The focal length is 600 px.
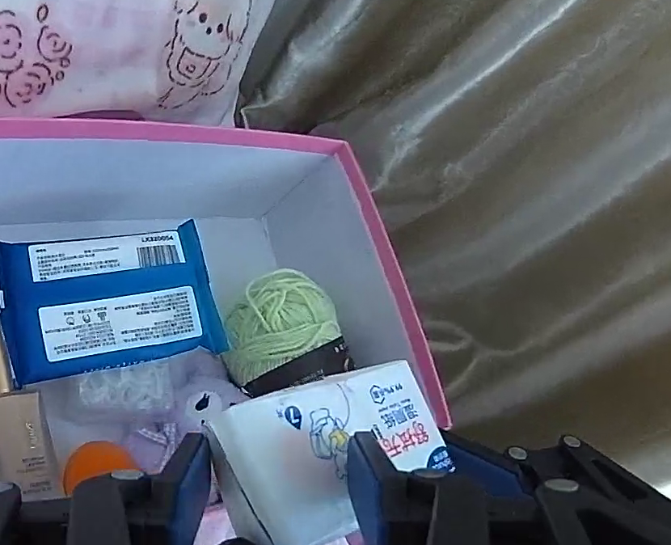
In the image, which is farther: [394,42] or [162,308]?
[394,42]

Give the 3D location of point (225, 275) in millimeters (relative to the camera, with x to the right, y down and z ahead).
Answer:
(-80, 2, 438)

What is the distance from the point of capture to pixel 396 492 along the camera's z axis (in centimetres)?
10.8

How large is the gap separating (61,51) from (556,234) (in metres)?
0.491

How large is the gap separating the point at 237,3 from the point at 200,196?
0.183 meters

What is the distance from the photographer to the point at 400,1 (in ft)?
2.067

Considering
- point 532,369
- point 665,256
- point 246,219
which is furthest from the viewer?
point 532,369

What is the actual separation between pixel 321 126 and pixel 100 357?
489 mm

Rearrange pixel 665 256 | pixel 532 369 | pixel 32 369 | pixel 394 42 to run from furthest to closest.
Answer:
pixel 394 42 > pixel 532 369 > pixel 665 256 > pixel 32 369

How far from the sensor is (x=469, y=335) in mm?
723

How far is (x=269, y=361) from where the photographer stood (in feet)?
1.171

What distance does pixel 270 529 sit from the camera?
13.5 centimetres

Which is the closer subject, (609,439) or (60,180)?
(60,180)

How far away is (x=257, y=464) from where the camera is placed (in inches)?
5.55

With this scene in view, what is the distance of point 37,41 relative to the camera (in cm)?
34.6

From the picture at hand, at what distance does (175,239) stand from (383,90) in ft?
1.398

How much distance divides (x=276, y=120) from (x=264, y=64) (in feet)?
0.243

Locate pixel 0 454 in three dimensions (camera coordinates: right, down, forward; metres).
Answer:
(-0.167, 0.091, 0.259)

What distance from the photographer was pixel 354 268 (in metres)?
0.412

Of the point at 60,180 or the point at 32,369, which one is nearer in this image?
the point at 32,369

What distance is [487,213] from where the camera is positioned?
0.660m

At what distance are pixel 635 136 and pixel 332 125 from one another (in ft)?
1.142

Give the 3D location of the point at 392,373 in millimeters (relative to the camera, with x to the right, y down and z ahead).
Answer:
(17, 30, 178)
